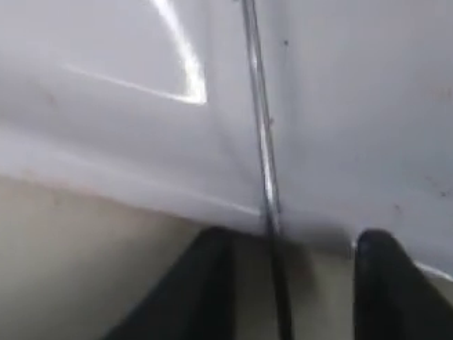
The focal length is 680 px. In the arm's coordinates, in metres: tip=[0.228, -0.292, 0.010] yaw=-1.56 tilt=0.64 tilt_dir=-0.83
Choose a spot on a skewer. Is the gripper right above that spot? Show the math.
Skewer: pixel (247, 18)
Where the gripper would land: (275, 268)
Offset right in the picture: about -0.005 m
Offset up in the picture: about 0.047 m
Picture right, in the arm's axes = (cos(yaw), sin(yaw)) = (cos(-1.56), sin(-1.56)) = (0.011, -1.000)
Picture up, in the arm's axes = (-sin(yaw), cos(yaw)) = (1.000, 0.011)
Move = offset right * picture right + offset up * picture up = -0.005 * (0.011, -1.000) + 0.047 * (1.000, 0.011) = (0.047, 0.006) m
Goal = tip + move = (0.228, -0.292) + (0.047, 0.006) = (0.275, -0.286) m
Length of the move = sqrt(0.047^2 + 0.006^2) = 0.047 m
Lined up (within 0.02 m)? 0.047 >= 0.02, so no
